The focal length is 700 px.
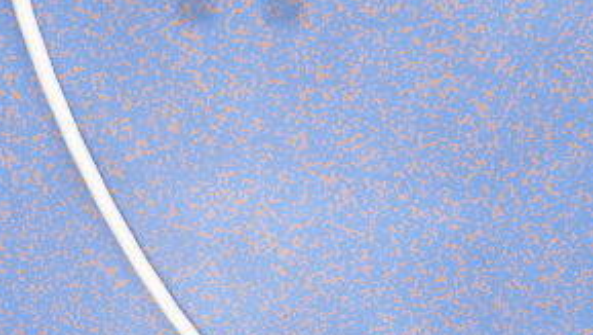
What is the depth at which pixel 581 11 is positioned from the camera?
190 mm

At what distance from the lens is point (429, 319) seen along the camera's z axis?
212mm

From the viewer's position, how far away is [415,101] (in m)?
0.19

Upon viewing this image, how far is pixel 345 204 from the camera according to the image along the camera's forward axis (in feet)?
0.65

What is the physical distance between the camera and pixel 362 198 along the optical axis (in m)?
0.20

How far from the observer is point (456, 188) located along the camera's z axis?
7.90 inches

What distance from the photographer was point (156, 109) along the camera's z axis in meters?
0.18
